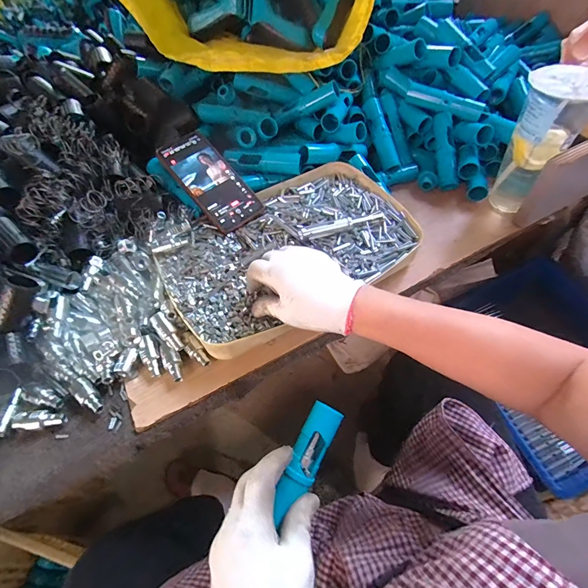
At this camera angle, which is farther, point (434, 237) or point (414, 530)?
point (434, 237)

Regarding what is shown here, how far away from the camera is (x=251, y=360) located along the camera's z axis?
0.421m

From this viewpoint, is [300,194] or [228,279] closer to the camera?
[228,279]

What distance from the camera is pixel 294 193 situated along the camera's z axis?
550mm

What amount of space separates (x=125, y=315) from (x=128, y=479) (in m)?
0.641

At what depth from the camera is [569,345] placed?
0.318 metres

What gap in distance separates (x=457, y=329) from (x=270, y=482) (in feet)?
0.707

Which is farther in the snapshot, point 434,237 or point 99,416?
point 434,237

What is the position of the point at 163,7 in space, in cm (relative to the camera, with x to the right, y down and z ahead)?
(-24.0, -52.5, 63.6)

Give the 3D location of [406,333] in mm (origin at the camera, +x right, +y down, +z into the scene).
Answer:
(109, 38, 335)

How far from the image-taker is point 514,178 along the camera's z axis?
0.540 metres

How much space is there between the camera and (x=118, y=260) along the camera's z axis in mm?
474

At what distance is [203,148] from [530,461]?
694mm

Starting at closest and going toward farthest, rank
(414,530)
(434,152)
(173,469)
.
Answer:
(414,530), (434,152), (173,469)

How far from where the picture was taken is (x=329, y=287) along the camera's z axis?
35.3cm

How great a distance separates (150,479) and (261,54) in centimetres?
97.3

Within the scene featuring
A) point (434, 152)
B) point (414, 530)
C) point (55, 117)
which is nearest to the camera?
point (414, 530)

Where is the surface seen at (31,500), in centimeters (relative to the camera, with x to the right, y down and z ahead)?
(-27.6, 21.7, 36.4)

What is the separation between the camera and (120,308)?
0.434m

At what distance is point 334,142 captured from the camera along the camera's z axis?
1.901 ft

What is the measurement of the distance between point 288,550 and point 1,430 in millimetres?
343

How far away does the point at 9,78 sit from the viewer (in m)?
0.558

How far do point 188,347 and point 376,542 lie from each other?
0.999 ft
